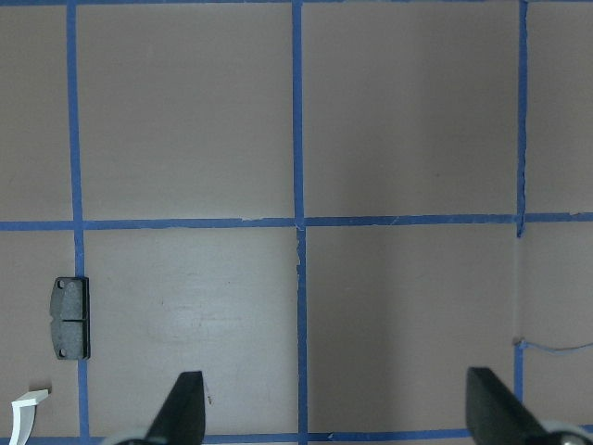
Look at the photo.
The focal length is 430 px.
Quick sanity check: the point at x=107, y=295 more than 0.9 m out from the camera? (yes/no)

no

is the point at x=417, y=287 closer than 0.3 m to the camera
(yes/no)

no

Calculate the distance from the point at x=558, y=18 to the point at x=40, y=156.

about 0.580 m

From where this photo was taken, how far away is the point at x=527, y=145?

about 0.470 m

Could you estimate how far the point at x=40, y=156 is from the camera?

about 0.461 m

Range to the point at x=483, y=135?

about 0.469 m

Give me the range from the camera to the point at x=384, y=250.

about 0.472 m

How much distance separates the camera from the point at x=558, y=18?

about 0.465 m

